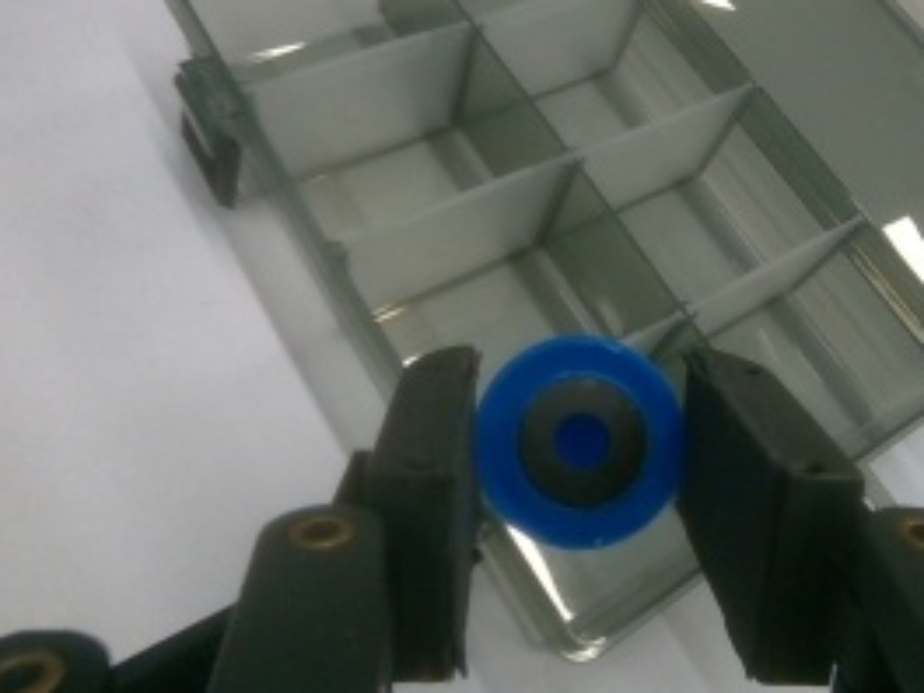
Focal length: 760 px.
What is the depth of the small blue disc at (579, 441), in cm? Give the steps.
True span ~ 2.5 cm
Edge pixels: (579, 337), (579, 547)
Span in pixels = 547 - 337 = 210 px
Depth = focal length * true span / span in pixels = 760 * 2.5 / 210 = 9.0 cm
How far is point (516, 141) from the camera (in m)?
0.21
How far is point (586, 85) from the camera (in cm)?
25.2
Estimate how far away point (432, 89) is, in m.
0.21
